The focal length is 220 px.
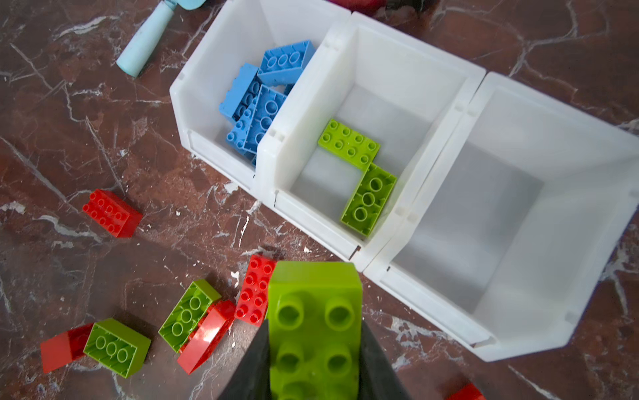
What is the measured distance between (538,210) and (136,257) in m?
0.447

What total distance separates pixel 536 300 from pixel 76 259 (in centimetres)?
50.0

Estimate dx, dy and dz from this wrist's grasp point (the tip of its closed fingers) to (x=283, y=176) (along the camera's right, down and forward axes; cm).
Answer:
(-2.7, -7.3, 12.6)

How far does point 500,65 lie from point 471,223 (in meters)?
0.171

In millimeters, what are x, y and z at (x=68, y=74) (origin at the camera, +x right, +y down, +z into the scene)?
(-379, -187, 351)

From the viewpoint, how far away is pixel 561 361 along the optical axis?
0.670ft

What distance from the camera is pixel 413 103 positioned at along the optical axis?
0.238 metres

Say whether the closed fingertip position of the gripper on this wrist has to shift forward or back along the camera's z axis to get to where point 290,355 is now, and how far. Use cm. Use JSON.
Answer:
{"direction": "back", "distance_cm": 1.9}

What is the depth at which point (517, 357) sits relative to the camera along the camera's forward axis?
8.25 inches

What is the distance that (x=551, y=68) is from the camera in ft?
0.790

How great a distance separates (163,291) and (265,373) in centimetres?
26.5

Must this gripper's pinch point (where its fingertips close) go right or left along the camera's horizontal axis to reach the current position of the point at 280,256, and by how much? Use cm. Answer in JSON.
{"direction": "left", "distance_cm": 3.4}

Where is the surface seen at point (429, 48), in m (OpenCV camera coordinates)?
(0.097, -0.117, 0.183)

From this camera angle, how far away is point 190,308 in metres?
0.251

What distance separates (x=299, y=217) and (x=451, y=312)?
0.490 feet

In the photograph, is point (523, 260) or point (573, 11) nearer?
point (523, 260)

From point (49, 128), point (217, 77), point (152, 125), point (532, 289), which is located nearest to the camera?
point (532, 289)

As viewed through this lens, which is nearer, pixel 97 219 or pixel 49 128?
pixel 97 219

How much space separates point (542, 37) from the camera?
0.810 ft

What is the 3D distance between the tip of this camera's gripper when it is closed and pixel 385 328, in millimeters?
172

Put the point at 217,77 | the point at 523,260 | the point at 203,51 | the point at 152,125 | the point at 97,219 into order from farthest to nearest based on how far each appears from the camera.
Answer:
the point at 152,125
the point at 97,219
the point at 217,77
the point at 203,51
the point at 523,260

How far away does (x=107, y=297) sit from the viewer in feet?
0.935

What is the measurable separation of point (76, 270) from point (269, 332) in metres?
0.372

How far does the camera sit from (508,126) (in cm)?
19.2

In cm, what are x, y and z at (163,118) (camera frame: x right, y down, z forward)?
(-20.4, -10.7, 31.1)

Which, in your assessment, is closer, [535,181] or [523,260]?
[523,260]

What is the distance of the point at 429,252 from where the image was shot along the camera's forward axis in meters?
0.231
